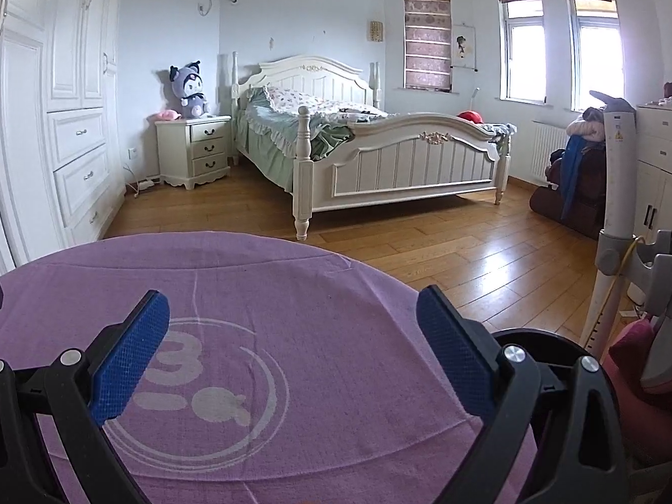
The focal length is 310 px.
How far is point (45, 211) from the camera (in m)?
0.863
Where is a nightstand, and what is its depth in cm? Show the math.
Pixel: (194, 150)
Endpoints: (193, 119), (197, 185)
Size in pixels = sqrt((197 - 193)**2 + (185 - 119)**2) = 66 px
Real size ~ 56.7 cm
Depth = focal length * real size / size in pixels = 310 * 56.7 / 66 = 266.3 cm
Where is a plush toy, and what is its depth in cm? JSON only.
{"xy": [192, 90], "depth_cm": 264.9}
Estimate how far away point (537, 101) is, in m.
2.428
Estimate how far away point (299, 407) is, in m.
0.176
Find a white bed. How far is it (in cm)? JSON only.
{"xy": [376, 150], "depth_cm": 168.4}
